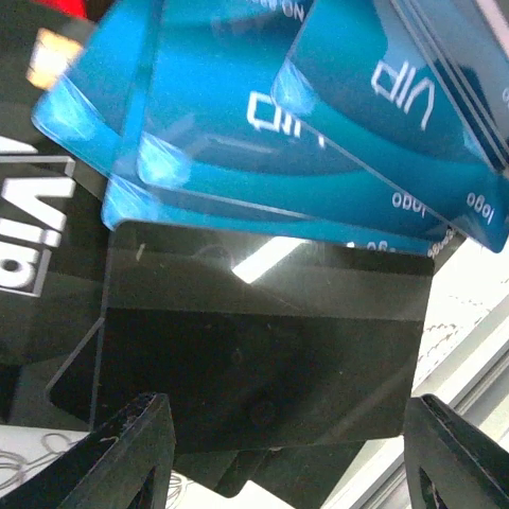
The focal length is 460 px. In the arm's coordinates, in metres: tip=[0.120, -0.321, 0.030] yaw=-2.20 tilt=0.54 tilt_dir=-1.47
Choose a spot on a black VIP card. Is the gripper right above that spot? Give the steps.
Black VIP card: at (262, 326)
Where the gripper would land: (258, 387)
Gap right in the picture ≈ 0.001 m
Gap up in the picture ≈ 0.016 m
Picture right, in the arm's axes = (cos(yaw), sin(yaw)) = (cos(-2.20), sin(-2.20)) = (-0.589, -0.808)
Picture up, in the arm's axes = (-sin(yaw), cos(yaw)) = (0.808, -0.589)
Move = gap right * picture right + gap up * picture up = 0.001 * (-0.589, -0.808) + 0.016 * (0.808, -0.589) = (0.012, -0.010) m
Target = tip + move = (0.120, -0.321) + (0.012, -0.010) = (0.132, -0.331) m
Distance to move = sqrt(0.012^2 + (-0.010)^2) = 0.016 m
Lined up (within 0.02 m)? 0.016 < 0.02, so yes
